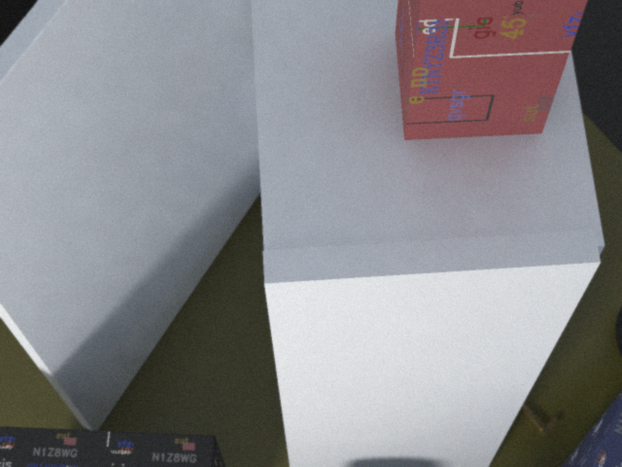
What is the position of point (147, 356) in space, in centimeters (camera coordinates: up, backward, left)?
(-11.0, -108.8, 14.7)

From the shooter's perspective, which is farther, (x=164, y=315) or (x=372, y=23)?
(x=164, y=315)

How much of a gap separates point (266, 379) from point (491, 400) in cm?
32.3

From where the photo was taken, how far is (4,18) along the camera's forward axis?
3.882ft

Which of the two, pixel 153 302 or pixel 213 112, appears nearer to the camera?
pixel 213 112

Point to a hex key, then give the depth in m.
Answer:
(538, 421), 1.058 m

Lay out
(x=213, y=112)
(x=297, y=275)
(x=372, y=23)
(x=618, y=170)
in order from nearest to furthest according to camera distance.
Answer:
(x=297, y=275)
(x=372, y=23)
(x=213, y=112)
(x=618, y=170)

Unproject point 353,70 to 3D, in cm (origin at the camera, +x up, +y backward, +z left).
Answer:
(8.4, -62.6, -2.2)

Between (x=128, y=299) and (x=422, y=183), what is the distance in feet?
1.40

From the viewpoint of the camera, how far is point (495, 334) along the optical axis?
26.51 inches

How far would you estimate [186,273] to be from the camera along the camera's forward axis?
1070mm

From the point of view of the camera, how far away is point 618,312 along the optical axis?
3.619 ft

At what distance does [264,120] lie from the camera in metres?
0.61

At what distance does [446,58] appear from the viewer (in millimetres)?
539

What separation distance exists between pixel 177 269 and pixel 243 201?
0.11 m

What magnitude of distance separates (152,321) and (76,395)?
10.9 centimetres

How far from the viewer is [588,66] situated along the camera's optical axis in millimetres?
2027

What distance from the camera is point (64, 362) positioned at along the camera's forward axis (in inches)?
35.77
